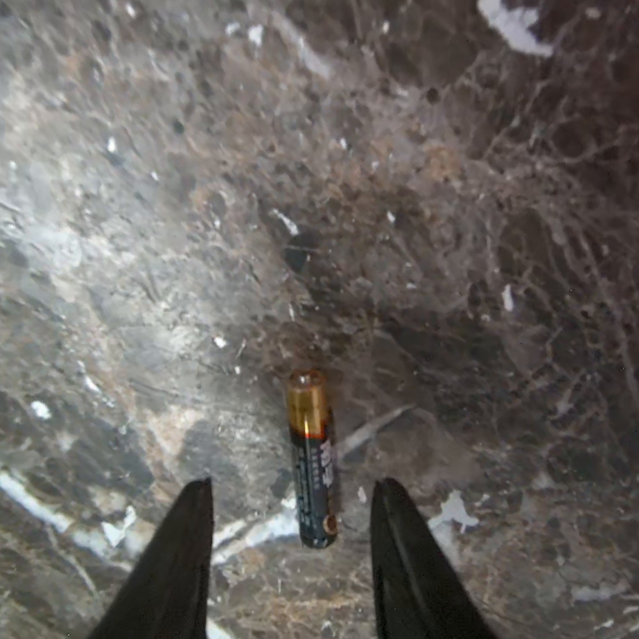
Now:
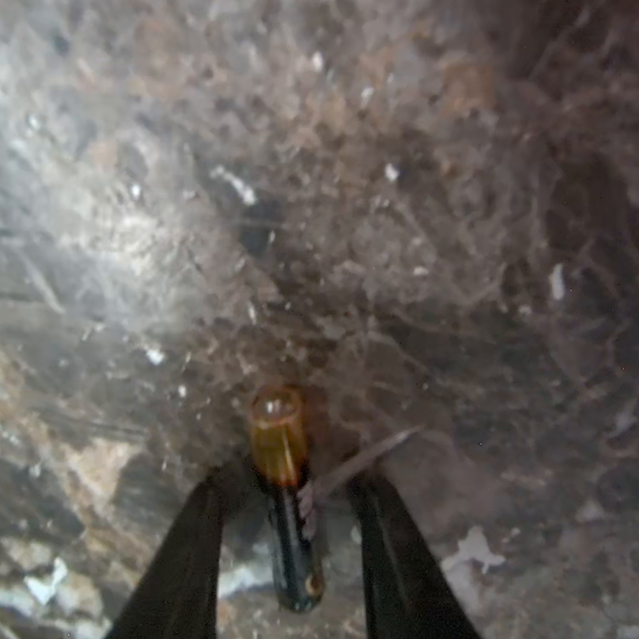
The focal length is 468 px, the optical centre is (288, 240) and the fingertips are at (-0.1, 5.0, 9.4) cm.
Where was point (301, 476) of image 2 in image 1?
[323, 434]
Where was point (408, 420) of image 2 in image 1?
[402, 399]
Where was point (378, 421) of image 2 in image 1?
[380, 399]
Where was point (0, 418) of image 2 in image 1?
[102, 386]
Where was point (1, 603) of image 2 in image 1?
[81, 544]
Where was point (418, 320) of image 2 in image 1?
[409, 322]
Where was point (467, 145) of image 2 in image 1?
[442, 200]
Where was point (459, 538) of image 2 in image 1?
[442, 500]
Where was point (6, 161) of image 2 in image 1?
[133, 201]
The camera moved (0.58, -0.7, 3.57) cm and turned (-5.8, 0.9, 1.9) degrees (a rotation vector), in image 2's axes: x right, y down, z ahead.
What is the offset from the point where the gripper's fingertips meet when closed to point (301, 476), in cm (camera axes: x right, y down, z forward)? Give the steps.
Match in image 1: (323, 434)
Lens distortion: small
With the camera's turn undone = (323, 434) rotated by (5.8, -0.9, -1.9) degrees = (320, 379)
Parallax in y = 379 - 476 = -97 px
Pixels from centre = 379 - 240 = 139 px
Depth = (focal length * move down - pixels from centre * move ahead) / parallax = (468 * (-0.7) - 139 * 3.57) / (-97) = (-327.6 - 496.23) / (-97) = -823.83 / (-97) = 8.5 cm
Right of the camera ≈ 0.2 cm
Down from the camera ≈ 4.0 cm
From the fingertips = (right, down, depth) - fingertips = (0.2, 4.0, 8.5) - (-0.1, 5.0, 9.4) = (0.3, -1.0, -0.9) cm
Between the fingers? maybe
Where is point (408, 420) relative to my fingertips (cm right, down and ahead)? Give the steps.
Match in image 1: (402, 399)
Lens distortion: small
With the camera's turn undone = (402, 399) rotated by (5.8, -0.9, -1.9) degrees = (395, 344)
Parallax in y = 344 - 420 = -76 px
Pixels from centre = 344 - 240 = 104 px
Depth = (focal length * move down - pixels from centre * move ahead) / parallax = (468 * (-0.7) - 104 * 3.57) / (-76) = (-327.6 - 371.28) / (-76) = -698.88 / (-76) = 9.2 cm
Right of the camera ≈ 2.4 cm
Down from the camera ≈ 3.3 cm
From the fingertips = (right, down, depth) - fingertips = (2.4, 3.3, 9.2) - (-0.1, 5.0, 9.4) = (2.5, -1.7, -0.2) cm
Between the fingers? maybe
